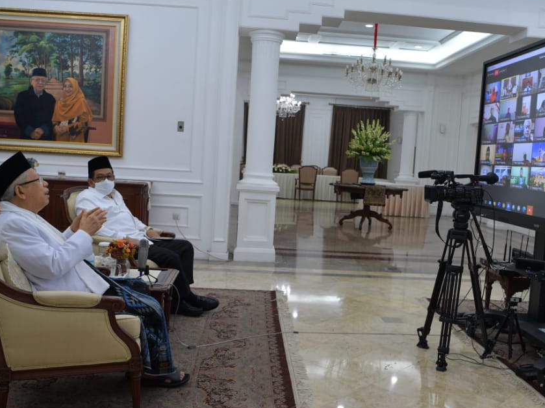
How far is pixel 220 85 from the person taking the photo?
6823 mm

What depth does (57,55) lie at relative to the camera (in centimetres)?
675

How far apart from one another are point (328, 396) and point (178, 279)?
181 centimetres

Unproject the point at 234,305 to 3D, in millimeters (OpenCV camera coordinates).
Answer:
(-313, 848, 4965)

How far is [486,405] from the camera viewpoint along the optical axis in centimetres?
316

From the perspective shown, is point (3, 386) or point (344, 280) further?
point (344, 280)

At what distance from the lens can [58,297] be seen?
8.60 ft

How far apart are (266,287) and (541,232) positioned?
252cm

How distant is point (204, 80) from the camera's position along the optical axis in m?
6.85

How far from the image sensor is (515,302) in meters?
3.92

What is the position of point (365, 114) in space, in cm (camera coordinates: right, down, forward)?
(288, -277, 1834)

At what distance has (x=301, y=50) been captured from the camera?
1325cm

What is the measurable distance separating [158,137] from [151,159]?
0.27 metres

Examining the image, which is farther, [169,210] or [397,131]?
[397,131]

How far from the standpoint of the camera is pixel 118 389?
315cm

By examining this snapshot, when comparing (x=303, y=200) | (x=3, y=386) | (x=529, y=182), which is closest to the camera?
(x=3, y=386)

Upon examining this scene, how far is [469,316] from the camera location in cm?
432

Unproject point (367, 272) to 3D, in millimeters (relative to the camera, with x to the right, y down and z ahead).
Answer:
(1086, 775, 6709)

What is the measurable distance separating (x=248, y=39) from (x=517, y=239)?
5.72 m

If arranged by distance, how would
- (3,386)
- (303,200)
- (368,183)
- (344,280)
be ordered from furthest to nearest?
(303,200)
(368,183)
(344,280)
(3,386)

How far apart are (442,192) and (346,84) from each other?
424 inches

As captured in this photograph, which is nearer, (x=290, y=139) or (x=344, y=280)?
(x=344, y=280)

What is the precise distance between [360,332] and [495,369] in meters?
1.01
